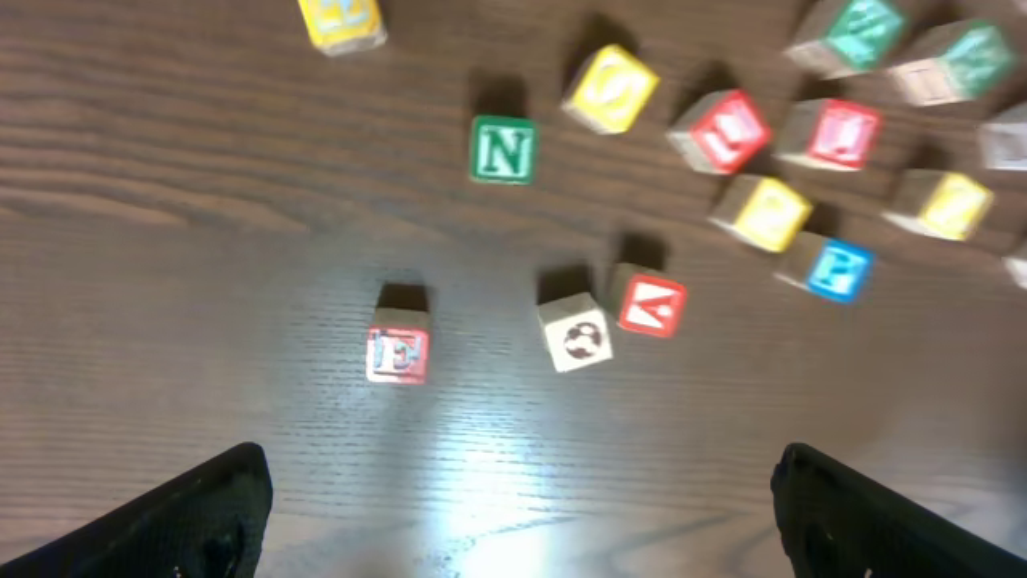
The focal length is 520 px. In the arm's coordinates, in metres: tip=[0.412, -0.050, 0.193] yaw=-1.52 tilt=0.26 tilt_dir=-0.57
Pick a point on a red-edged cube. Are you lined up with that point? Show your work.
Red-edged cube: pixel (718, 135)
Where the gripper would land: (459, 262)
Gap right in the picture ≈ 0.124 m
Gap up in the picture ≈ 0.069 m
Picture right, in the arm's axes = (cos(yaw), sin(yaw)) = (cos(-1.52), sin(-1.52)) = (0.051, -0.999)
Picture up, in the arm's axes = (-sin(yaw), cos(yaw)) = (0.999, 0.051)
Move = gap right * picture right + gap up * picture up = 0.124 * (0.051, -0.999) + 0.069 * (0.999, 0.051) = (0.075, -0.120) m
Target = tip + move = (0.412, -0.050) + (0.075, -0.120) = (0.487, -0.170) m
Distance to move = sqrt(0.075^2 + (-0.120)^2) = 0.142 m
Lined up (within 0.02 m)? 0.142 >= 0.02, so no
